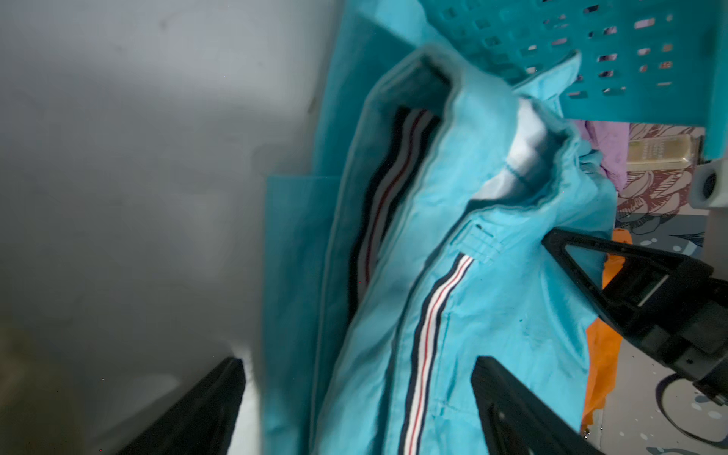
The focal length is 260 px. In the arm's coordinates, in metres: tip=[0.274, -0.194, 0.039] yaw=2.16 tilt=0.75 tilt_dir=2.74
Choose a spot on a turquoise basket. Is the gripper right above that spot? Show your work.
Turquoise basket: pixel (650, 44)
Where the gripper would land: (329, 340)
Error right in the image: about 0.129 m
Error up in the image: about 0.127 m
Image right, in the arm's axes = (cos(yaw), sin(yaw)) = (cos(2.16), sin(2.16)) = (-0.556, 0.831)
Image up, in the arm's axes = (-sin(yaw), cos(yaw)) = (-0.831, -0.556)
Move = error right * image right + error up * image up = 0.129 * (-0.556, 0.831) + 0.127 * (-0.831, -0.556) = (-0.177, 0.037) m
Goal = tip + move = (0.274, -0.194) + (-0.177, 0.037) = (0.097, -0.157) m
Distance to move = sqrt((-0.177)^2 + 0.037^2) = 0.181 m
Lined up (within 0.02 m)? 0.181 >= 0.02, so no
